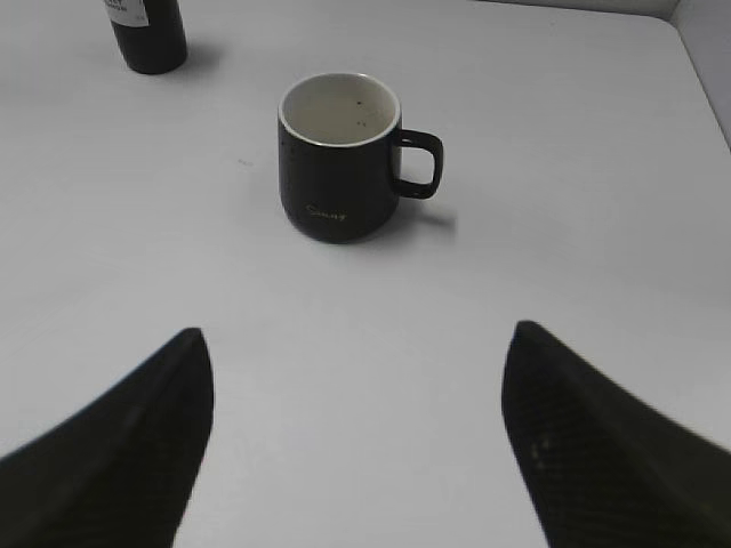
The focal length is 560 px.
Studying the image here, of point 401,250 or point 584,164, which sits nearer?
point 401,250

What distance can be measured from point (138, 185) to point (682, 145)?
44.5 cm

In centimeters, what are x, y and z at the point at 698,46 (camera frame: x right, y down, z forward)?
(32.4, -20.3, 55.4)

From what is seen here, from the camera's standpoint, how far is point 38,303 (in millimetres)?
362

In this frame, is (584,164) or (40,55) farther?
(40,55)

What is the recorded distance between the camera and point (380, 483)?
0.299 meters

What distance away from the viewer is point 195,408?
0.108m

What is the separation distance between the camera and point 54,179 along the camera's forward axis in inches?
16.93

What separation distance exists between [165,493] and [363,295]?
11.06 inches

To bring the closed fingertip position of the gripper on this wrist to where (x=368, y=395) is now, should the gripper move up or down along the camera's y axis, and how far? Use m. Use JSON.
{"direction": "down", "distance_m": 0.058}

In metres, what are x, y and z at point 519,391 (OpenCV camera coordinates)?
(0.030, 0.028, 0.113)

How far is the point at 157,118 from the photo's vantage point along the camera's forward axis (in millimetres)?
478

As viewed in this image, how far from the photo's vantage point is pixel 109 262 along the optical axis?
383mm

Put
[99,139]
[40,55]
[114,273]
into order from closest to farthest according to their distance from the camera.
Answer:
[114,273], [99,139], [40,55]

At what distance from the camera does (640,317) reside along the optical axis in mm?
369

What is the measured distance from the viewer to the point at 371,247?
15.70 inches

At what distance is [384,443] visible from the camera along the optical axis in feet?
1.025

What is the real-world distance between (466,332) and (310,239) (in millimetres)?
129

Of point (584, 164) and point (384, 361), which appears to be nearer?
point (384, 361)

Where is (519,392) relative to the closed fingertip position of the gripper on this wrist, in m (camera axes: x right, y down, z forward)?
(0.032, 0.002, -0.008)

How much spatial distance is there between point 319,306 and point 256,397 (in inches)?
2.81

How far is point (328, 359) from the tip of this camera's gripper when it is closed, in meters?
0.226

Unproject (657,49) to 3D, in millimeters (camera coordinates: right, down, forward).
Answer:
(290, -205, 568)

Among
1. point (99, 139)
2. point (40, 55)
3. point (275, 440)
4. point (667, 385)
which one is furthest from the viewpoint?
point (40, 55)

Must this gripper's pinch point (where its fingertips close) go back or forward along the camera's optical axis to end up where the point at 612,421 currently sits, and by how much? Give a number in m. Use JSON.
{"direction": "back", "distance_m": 0.039}

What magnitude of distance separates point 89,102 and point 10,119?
0.063m

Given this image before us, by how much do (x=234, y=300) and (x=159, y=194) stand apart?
11.8 centimetres
